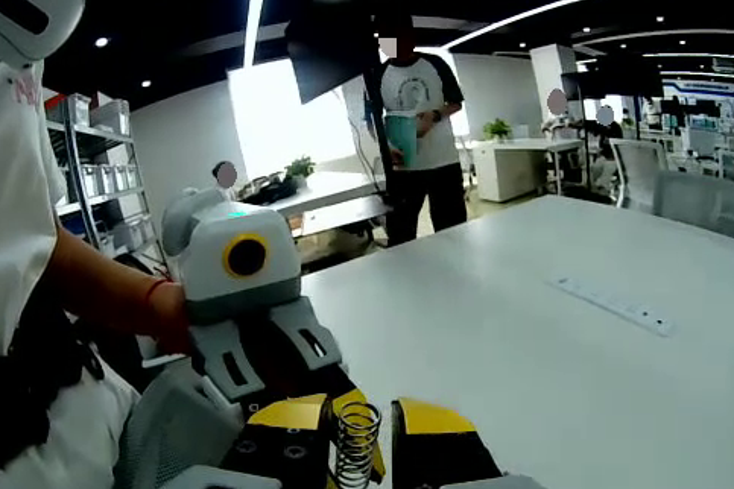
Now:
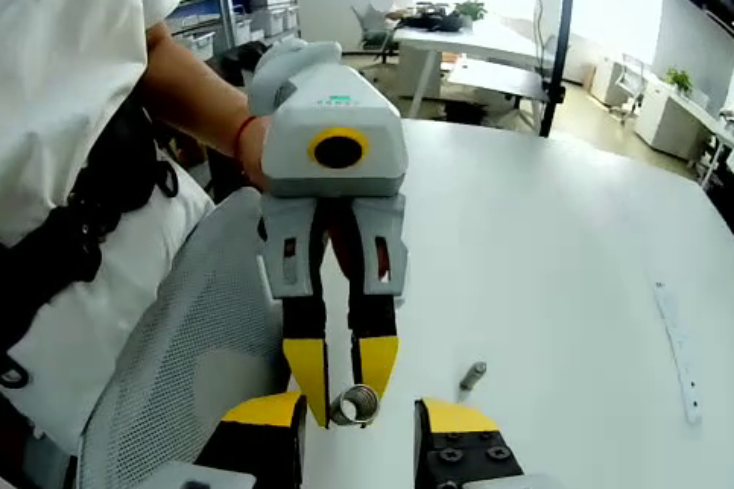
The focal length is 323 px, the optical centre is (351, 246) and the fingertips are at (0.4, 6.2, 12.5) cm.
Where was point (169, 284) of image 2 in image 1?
[123, 469]
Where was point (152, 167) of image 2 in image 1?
[76, 347]
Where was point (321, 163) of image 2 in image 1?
[235, 272]
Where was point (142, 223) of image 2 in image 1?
[80, 400]
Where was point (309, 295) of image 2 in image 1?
[262, 388]
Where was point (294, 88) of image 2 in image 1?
[197, 221]
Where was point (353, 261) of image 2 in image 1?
[289, 357]
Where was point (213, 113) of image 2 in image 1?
[119, 291]
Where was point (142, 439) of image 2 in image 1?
out of view
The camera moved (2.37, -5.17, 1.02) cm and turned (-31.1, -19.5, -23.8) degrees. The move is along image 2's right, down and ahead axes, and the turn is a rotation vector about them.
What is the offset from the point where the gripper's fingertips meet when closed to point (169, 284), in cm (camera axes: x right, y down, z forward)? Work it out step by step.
Match in image 1: (123, 469)
Lens distortion: too large to triangulate
Estimated depth ≈ 28.2 cm
Right of the camera ≈ -18.0 cm
Down from the camera ≈ 3.8 cm
Offset = (right, down, depth) - fingertips = (-18.0, 3.8, 28.2) - (0.4, 6.2, 12.5) = (-18.4, -2.4, 15.7) cm
Would the fingertips close on that exact spot? no
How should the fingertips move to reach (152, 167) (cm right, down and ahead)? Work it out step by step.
Match in image 1: (76, 347)
Lens distortion: too large to triangulate
Estimated depth ≈ 22.5 cm
Right of the camera ≈ -16.5 cm
Down from the camera ≈ -6.5 cm
Offset = (right, down, depth) - fingertips = (-16.5, -6.5, 22.5) - (0.4, 6.2, 12.5) = (-16.9, -12.7, 10.0) cm
Would the fingertips close on that exact spot? no
